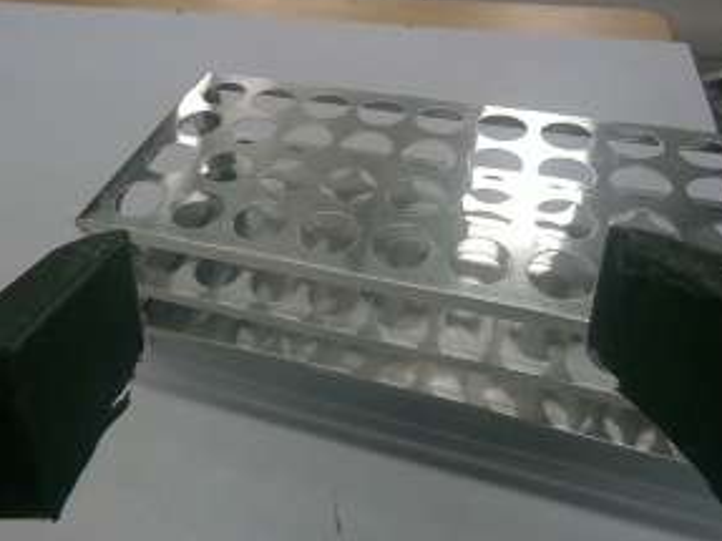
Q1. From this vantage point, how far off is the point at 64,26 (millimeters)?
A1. Close to 452 mm.

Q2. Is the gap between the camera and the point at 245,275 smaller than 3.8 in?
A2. no

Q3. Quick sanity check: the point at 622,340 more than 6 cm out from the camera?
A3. yes

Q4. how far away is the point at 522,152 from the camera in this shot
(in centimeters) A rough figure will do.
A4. 20 cm or so.

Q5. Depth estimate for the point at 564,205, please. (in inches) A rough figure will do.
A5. Close to 7 in.

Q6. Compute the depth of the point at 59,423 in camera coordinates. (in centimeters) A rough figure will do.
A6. Somewhere near 7 cm.

